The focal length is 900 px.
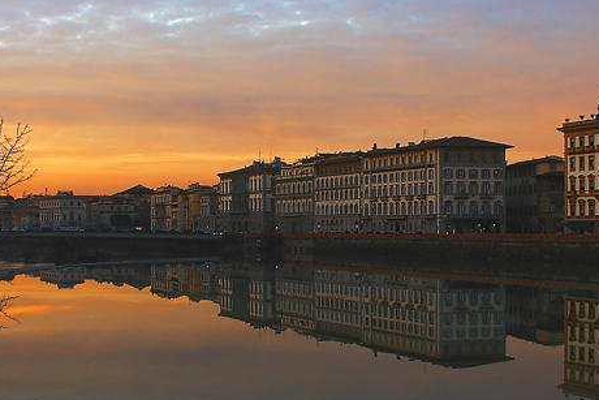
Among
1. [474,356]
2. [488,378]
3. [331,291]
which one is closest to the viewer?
[488,378]

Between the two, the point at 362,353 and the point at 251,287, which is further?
the point at 251,287

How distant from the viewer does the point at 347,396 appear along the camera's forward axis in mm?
26458

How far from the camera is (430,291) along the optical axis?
6623 cm

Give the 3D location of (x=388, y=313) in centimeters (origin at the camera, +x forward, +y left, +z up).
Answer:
(5309, -532, -677)

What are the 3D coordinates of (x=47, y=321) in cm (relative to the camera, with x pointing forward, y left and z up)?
(4812, 1339, -648)

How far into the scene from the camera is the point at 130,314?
52.0m

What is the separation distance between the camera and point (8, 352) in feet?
118

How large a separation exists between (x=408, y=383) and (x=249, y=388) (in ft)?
17.3

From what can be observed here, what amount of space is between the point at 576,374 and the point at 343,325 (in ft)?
64.9

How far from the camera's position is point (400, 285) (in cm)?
7210

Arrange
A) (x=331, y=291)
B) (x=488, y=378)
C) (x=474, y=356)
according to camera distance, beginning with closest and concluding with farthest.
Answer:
1. (x=488, y=378)
2. (x=474, y=356)
3. (x=331, y=291)

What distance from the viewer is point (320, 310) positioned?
56.8 m

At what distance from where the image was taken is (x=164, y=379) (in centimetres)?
2934

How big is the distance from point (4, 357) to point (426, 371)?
16.0 m

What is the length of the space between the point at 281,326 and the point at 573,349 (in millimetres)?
16959

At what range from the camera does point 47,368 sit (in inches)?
1260

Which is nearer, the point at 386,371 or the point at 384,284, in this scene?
the point at 386,371

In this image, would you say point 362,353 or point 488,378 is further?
point 362,353

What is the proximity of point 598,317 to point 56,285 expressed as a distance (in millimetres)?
48171

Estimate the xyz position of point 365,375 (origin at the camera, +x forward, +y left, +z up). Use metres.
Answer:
(30.41, -2.25, -6.02)

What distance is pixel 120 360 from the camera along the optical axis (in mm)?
33762

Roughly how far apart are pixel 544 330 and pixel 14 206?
2530 cm
